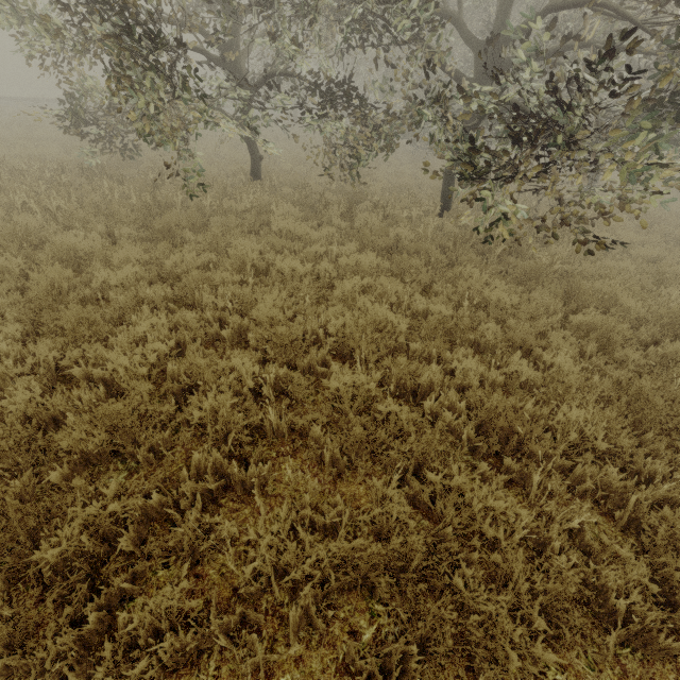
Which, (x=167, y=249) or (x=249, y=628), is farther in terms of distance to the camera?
(x=167, y=249)

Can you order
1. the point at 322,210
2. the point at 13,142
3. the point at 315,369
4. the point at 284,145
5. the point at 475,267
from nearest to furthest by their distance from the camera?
the point at 315,369
the point at 475,267
the point at 322,210
the point at 13,142
the point at 284,145

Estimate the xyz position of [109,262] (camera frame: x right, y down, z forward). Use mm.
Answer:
(-4170, -1397, 6164)

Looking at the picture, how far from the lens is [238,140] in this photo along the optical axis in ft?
64.0

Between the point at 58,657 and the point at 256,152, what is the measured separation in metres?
11.5

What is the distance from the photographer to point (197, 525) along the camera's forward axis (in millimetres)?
2473

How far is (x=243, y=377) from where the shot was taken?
12.9 feet

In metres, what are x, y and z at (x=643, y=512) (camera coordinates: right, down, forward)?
(2.71, 1.54, 3.04)

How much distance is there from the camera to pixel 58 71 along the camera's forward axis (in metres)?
7.66

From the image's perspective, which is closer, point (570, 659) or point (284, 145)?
point (570, 659)

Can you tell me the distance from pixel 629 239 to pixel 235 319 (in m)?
10.8

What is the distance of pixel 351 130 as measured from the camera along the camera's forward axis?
870 centimetres

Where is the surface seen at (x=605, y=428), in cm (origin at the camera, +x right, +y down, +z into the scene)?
(274, 92, 351)

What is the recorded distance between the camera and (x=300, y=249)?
289 inches

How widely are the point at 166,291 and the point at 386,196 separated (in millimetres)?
7903

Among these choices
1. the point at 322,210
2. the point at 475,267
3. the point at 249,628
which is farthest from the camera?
the point at 322,210

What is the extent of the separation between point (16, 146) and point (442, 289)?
611 inches

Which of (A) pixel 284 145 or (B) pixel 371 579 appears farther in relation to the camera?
(A) pixel 284 145

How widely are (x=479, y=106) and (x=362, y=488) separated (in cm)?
626

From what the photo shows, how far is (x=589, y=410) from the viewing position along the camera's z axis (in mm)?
3461

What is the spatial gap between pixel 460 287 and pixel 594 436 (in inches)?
118

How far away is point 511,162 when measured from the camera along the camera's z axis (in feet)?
20.5

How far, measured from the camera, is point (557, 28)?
9.58 metres
